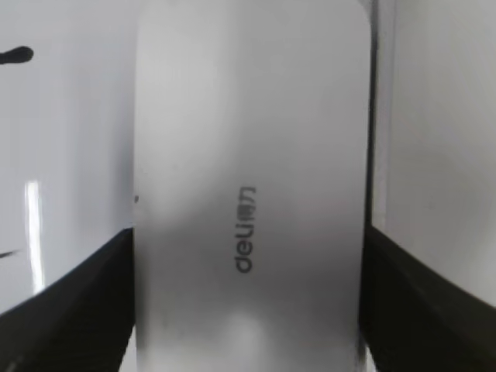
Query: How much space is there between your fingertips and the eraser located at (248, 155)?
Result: approximately 38 millimetres
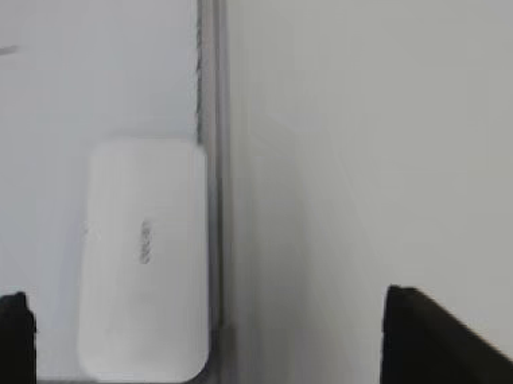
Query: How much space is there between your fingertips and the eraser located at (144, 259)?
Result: approximately 214 millimetres
